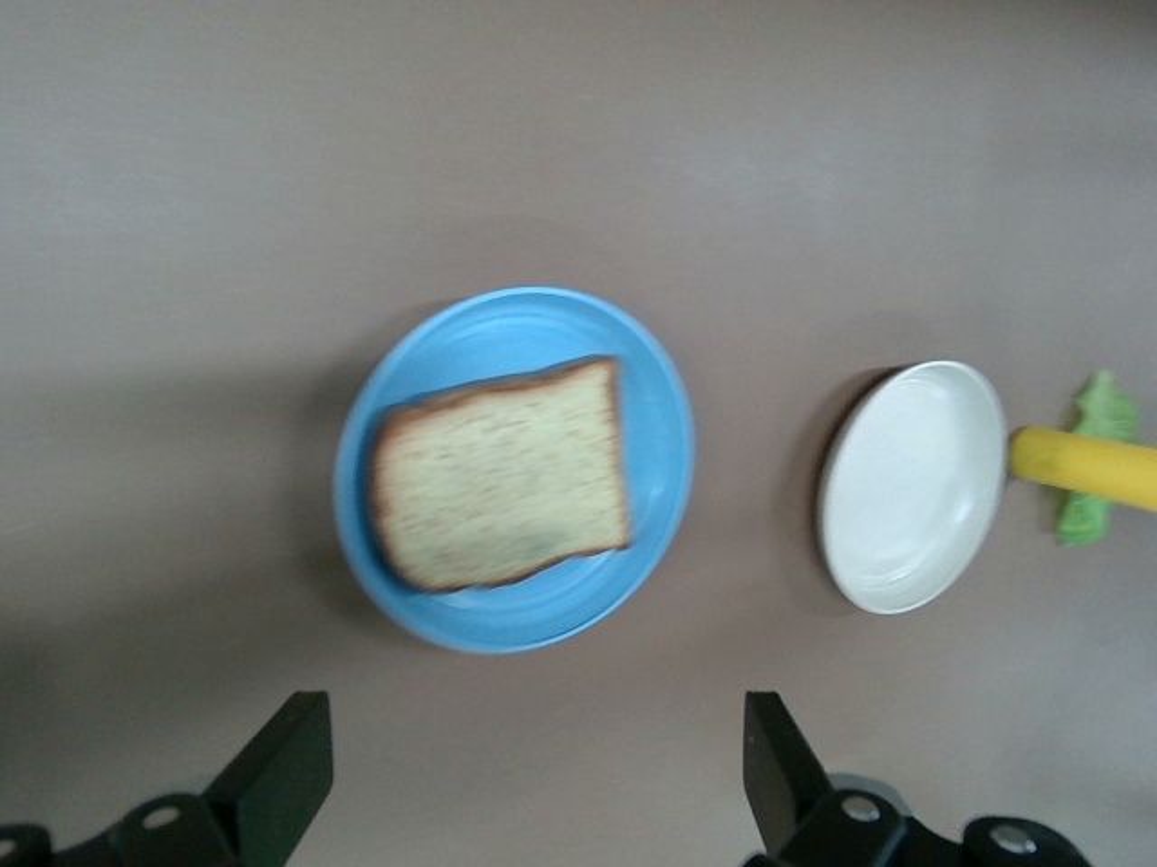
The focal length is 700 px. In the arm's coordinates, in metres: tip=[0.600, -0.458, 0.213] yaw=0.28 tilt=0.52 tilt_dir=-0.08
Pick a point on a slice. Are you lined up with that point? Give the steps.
Slice: pixel (496, 483)
Where the gripper would land: (362, 475)
Offset right in the image ~ 0.068 m
Offset up in the image ~ -0.014 m
Image right, in the arm's axes = (cos(yaw), sin(yaw)) = (cos(0.28), sin(0.28)) = (0.961, 0.276)
Image up, in the arm's axes = (-sin(yaw), cos(yaw)) = (-0.276, 0.961)
Move = offset right * image right + offset up * image up = 0.068 * (0.961, 0.276) + (-0.014) * (-0.276, 0.961) = (0.069, 0.005) m
Target = tip + move = (0.600, -0.458) + (0.069, 0.005) = (0.669, -0.453) m
Distance to move = sqrt(0.069**2 + 0.005**2) = 0.069 m
Lined up (within 0.02 m)? 0.069 >= 0.02, so no
